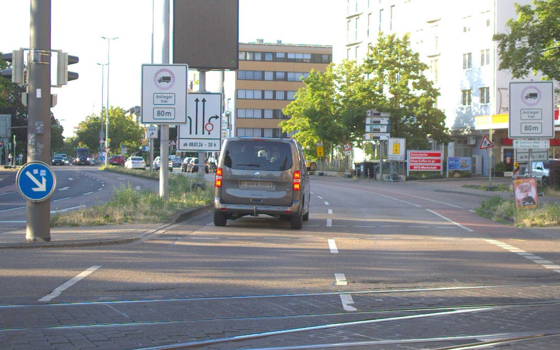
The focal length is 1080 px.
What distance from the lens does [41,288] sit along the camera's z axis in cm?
1263

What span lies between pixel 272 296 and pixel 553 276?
181 inches

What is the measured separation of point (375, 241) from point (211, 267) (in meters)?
6.79

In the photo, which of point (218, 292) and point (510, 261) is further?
point (510, 261)

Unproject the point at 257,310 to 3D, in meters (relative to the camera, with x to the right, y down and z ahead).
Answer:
(-0.24, 1.38, 11.17)

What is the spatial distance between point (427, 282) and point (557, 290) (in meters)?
1.63

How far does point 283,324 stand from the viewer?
410 inches

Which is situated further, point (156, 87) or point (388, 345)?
point (156, 87)

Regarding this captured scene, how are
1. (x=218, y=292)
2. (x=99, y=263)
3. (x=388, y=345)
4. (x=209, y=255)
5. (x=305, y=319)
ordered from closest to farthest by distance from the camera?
(x=388, y=345) < (x=305, y=319) < (x=218, y=292) < (x=99, y=263) < (x=209, y=255)

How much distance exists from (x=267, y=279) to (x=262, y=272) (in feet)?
2.58

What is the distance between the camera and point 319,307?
11423 millimetres

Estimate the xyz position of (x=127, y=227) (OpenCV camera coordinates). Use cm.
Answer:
(-316, 108, 2242)

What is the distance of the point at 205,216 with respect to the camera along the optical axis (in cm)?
2661

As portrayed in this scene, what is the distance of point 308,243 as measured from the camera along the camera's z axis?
65.0 feet

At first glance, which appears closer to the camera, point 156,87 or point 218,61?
point 156,87

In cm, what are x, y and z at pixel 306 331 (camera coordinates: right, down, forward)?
(24, 142, 995)

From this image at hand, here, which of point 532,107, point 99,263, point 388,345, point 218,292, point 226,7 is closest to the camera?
point 388,345

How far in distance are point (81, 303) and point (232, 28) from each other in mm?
29431

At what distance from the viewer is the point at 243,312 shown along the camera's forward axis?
36.3ft

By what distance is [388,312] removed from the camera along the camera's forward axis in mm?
11247

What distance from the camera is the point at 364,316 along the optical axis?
11.0 meters

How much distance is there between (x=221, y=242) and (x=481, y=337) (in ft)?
33.5

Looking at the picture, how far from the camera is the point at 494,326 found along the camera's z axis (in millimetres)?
10261
